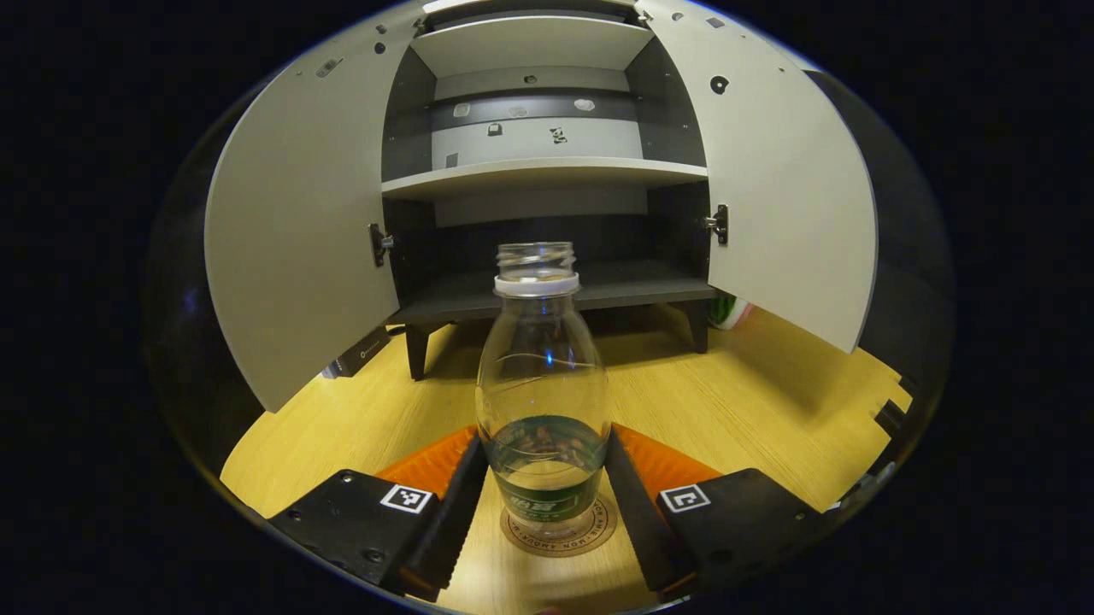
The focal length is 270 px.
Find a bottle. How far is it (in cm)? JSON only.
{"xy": [541, 389], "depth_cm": 9.8}
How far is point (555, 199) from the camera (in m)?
0.511
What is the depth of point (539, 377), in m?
0.098
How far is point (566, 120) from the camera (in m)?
0.475
